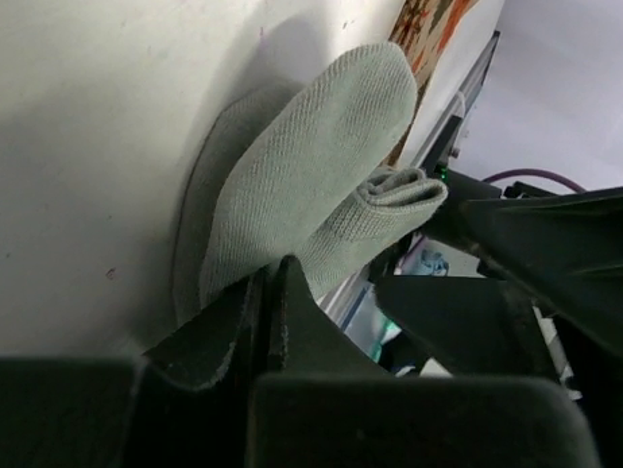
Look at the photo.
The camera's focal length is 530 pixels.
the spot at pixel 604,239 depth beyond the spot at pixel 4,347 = 0.088 metres
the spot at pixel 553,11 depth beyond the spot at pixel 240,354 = 0.505 metres
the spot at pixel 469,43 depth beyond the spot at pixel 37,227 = 0.358 metres
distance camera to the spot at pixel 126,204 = 0.093 metres
